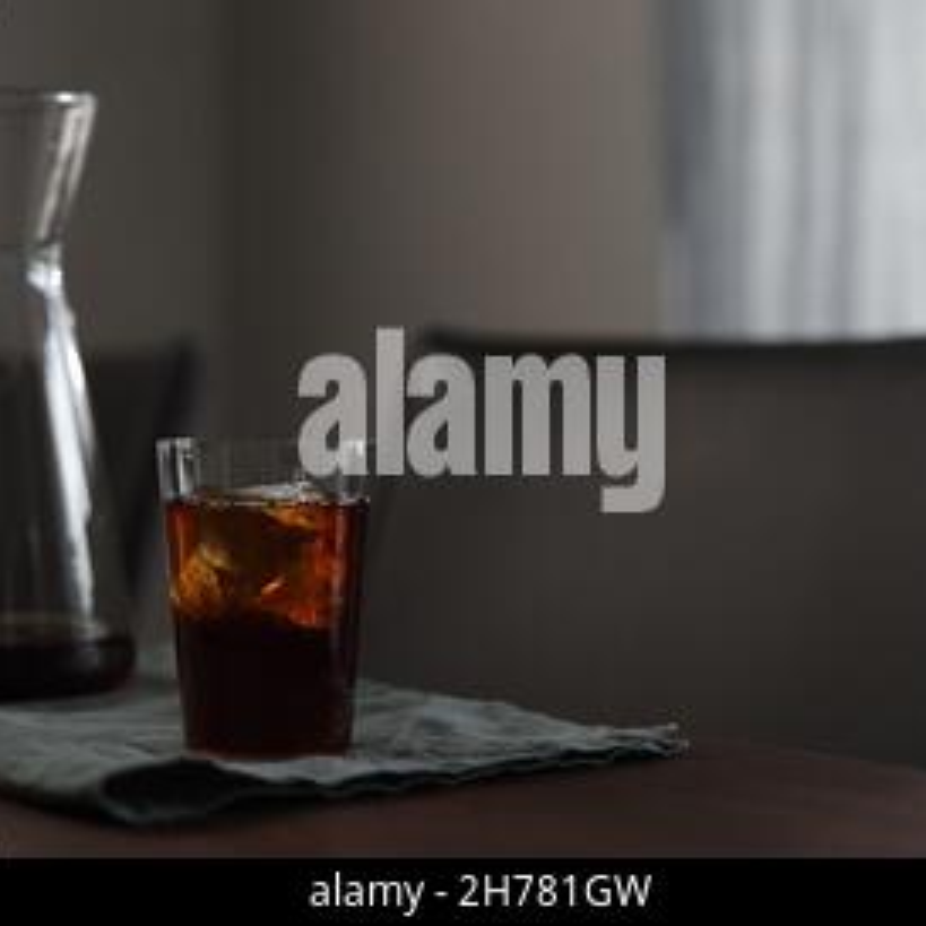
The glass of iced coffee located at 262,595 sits 141 cm from the camera.
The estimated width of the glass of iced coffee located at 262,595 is 7 cm.
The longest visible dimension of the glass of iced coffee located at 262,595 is 12 cm.
